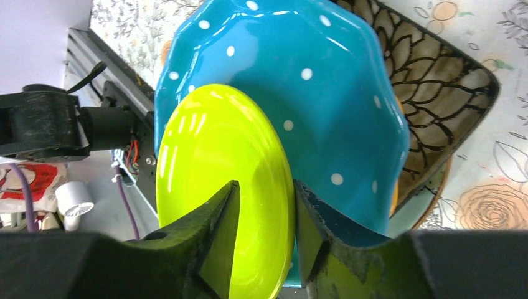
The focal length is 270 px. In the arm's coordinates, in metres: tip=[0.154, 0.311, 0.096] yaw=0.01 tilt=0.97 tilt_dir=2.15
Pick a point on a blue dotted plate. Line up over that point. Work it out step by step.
Blue dotted plate: pixel (292, 50)
Where the gripper would land: (265, 185)
Offset right in the image ≈ 0.000 m
Offset up in the image ≈ 0.078 m
Image right, in the arm's axes = (cos(yaw), sin(yaw)) = (cos(0.01), sin(0.01)) = (1.000, 0.010)
Image up, in the arm's axes = (-sin(yaw), cos(yaw)) = (-0.010, 1.000)
Move = offset right * image right + offset up * image up = 0.000 * (1.000, 0.010) + 0.078 * (-0.010, 1.000) = (-0.001, 0.078) m
Goal = tip + move = (0.154, 0.311) + (-0.001, 0.078) = (0.153, 0.389) m
Distance to move = sqrt((-0.001)^2 + 0.078^2) = 0.078 m
Lined up to begin with (within 0.02 m)? 0.078 >= 0.02, so no
